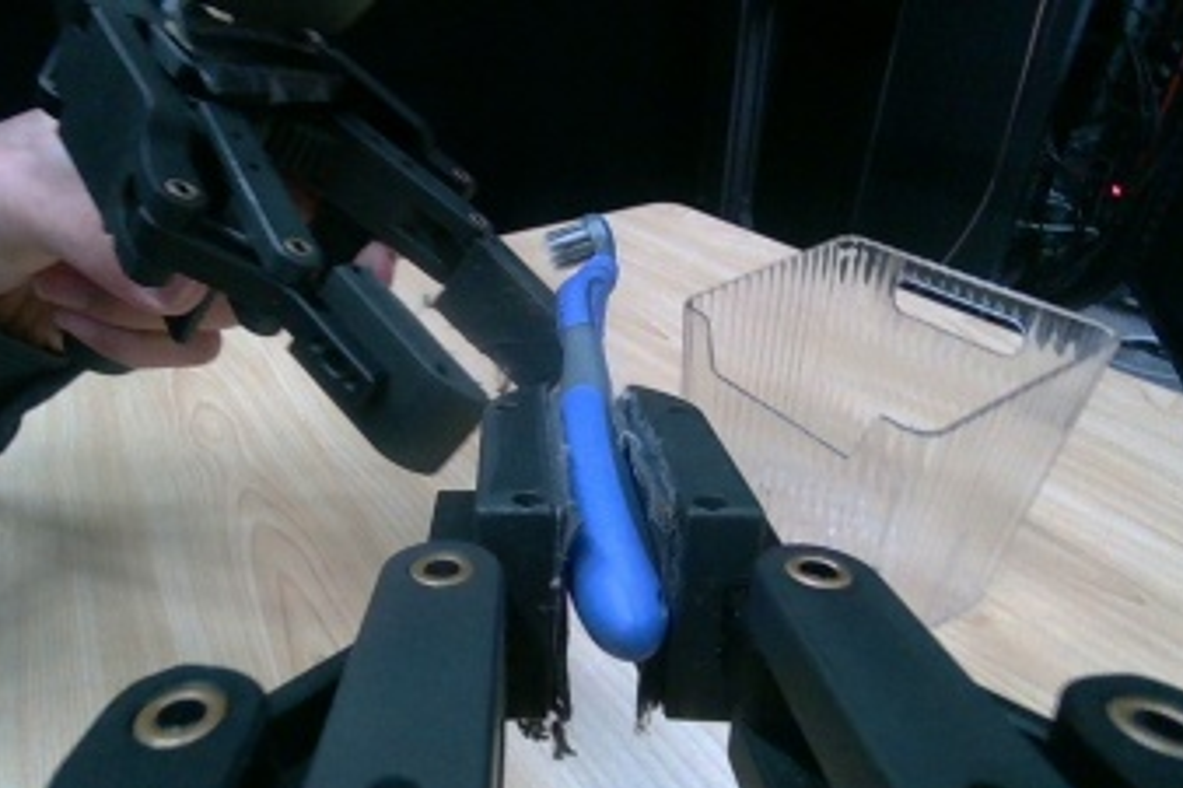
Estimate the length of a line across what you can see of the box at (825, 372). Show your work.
Real size ≈ 13.4 cm
Endpoints: (689, 299), (1037, 486)
Size in the image = √((1037 − 689)² + (486 − 299)²) = 395 px
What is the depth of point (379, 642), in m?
0.06
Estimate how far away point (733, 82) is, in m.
1.28
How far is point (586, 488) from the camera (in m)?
0.09
